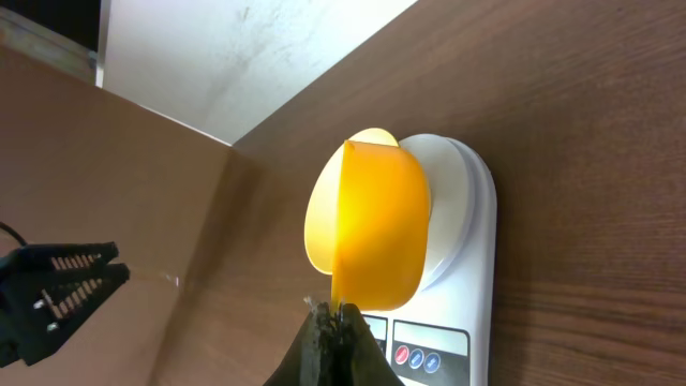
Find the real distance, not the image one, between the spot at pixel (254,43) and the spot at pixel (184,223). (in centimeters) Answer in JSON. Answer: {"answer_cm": 53.8}
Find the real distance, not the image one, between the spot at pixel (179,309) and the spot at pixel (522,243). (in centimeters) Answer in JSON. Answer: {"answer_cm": 83.4}
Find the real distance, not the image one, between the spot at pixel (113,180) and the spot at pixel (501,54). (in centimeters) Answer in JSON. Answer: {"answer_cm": 90.7}
